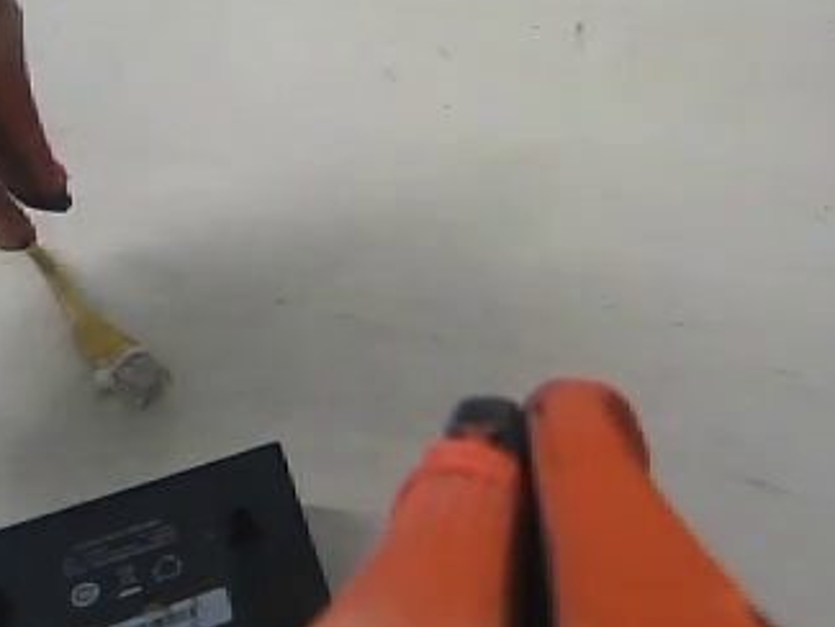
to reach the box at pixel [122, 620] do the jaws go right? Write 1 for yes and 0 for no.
0

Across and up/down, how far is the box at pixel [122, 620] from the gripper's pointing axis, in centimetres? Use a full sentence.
Move the gripper 8.7 centimetres to the left and 12.0 centimetres down.

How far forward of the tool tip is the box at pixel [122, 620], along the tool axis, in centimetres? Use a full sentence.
In the pointing direction, the distance still to close between the jaws and the box at pixel [122, 620] is 12.6 centimetres.

